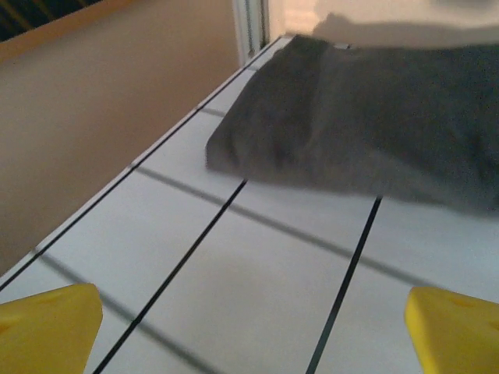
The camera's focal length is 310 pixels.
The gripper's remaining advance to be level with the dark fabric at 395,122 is 15 centimeters.
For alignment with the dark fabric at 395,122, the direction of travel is right.
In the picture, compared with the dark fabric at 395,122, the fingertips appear lower.
